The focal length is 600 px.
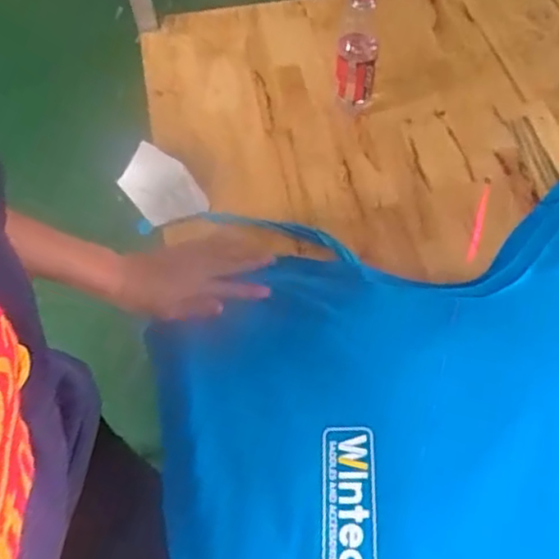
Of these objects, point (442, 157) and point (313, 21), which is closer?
point (442, 157)

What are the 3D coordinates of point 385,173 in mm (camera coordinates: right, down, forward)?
(141, -141, 781)

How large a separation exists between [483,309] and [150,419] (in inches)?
24.75

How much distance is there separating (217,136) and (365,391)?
16.32 inches

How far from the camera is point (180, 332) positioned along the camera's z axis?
26.84 inches

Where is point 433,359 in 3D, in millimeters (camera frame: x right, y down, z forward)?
(165, 83, 642)

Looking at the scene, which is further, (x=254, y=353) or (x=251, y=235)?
(x=251, y=235)

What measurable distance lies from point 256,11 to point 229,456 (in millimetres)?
681

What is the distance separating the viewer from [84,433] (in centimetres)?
60.1

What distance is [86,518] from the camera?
1095 millimetres

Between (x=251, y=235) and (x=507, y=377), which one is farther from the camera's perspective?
(x=251, y=235)

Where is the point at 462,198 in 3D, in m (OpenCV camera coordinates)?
(0.241, -0.106, 0.765)

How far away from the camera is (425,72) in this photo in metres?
0.856

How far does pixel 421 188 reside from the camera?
0.759m

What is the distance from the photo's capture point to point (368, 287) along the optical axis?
0.679 meters

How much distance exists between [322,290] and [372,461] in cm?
18.7

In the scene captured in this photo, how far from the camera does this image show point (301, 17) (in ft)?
3.069

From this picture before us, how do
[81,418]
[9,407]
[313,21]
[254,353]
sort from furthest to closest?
[313,21] > [254,353] > [81,418] > [9,407]

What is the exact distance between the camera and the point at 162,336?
683 millimetres

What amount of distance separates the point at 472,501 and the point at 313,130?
0.505 meters

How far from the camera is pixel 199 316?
686mm

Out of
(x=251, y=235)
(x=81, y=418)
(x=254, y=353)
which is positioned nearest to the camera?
(x=81, y=418)

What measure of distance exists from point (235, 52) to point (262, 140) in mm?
170
